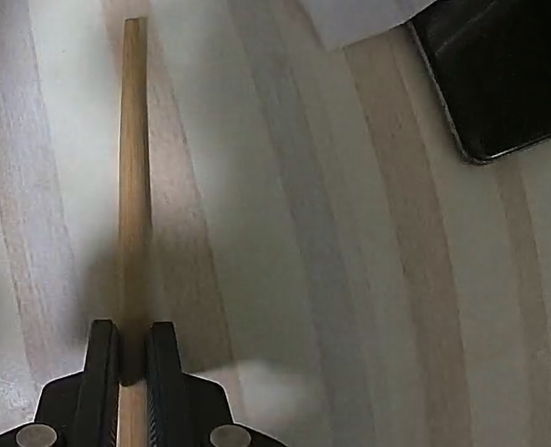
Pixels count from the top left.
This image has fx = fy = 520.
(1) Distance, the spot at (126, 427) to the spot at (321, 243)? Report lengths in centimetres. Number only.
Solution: 6.7
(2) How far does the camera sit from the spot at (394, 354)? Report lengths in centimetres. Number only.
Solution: 13.1
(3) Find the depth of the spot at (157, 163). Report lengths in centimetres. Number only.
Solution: 12.5
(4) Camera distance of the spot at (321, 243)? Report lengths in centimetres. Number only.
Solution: 13.0
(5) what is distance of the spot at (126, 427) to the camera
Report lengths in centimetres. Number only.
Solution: 12.0
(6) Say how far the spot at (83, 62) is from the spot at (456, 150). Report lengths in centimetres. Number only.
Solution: 10.3
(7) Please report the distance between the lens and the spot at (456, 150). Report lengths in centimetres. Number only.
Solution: 13.7
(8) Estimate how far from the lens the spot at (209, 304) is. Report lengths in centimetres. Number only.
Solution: 12.6
